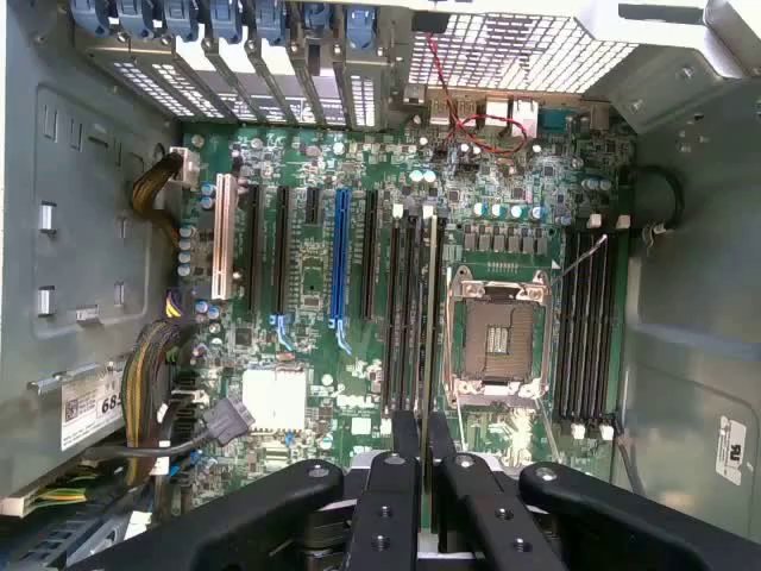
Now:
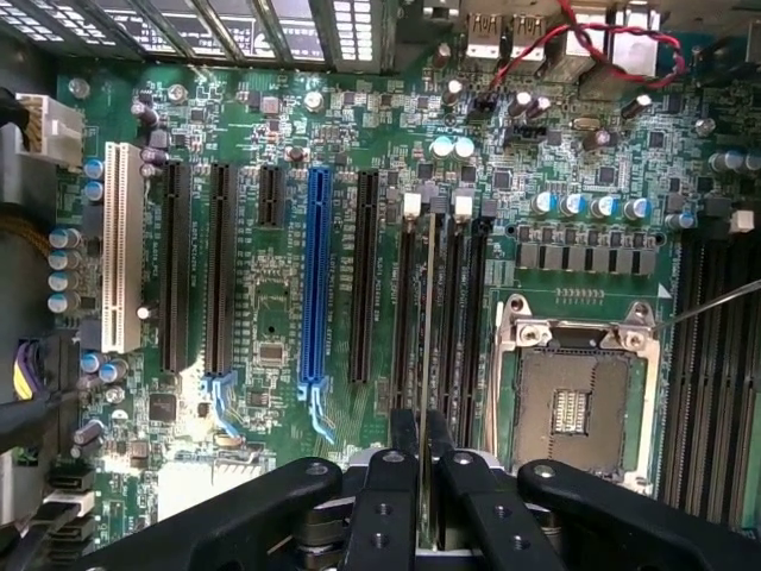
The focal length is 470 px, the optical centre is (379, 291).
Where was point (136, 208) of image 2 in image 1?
[232, 213]
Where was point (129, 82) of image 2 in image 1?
[226, 137]
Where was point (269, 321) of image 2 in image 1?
[310, 282]
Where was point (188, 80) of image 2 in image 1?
[262, 135]
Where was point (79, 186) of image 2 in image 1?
[195, 199]
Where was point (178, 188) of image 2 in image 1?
[258, 201]
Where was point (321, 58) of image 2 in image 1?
[343, 123]
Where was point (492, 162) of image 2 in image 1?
[448, 185]
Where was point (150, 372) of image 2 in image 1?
[237, 314]
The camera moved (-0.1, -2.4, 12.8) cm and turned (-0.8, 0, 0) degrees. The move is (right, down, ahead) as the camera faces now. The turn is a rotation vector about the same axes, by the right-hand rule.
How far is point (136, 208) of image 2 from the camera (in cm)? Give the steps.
Match in image 1: (232, 213)
Lens distortion: small
Without the rotation = (232, 213) rotated by (0.8, 0, 0) degrees = (232, 206)
Disparity in x = 232 − 136 = 96 px
Pixels from centre = 232 − 379 = -147 px
Depth = (focal length × move right − pixels from centre × move ahead) ÷ disparity = (470 × (-0.1) − (-147) × 12.8) ÷ 96 = (-47 − (-1881.6)) ÷ 96 = 1834.6 ÷ 96 = 19.1 cm
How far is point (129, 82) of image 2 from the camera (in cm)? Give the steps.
Match in image 1: (226, 137)
Lens distortion: small
Without the rotation = (226, 137) rotated by (0.8, 0, 0) degrees = (225, 130)
Disparity in x = 225 − 129 = 96 px
Pixels from centre = 225 − 379 = -154 px
Depth = (focal length × move right − pixels from centre × move ahead) ÷ disparity = (470 × (-0.1) − (-154) × 12.8) ÷ 96 = (-47 − (-1971.2)) ÷ 96 = 1924.2 ÷ 96 = 20.0 cm
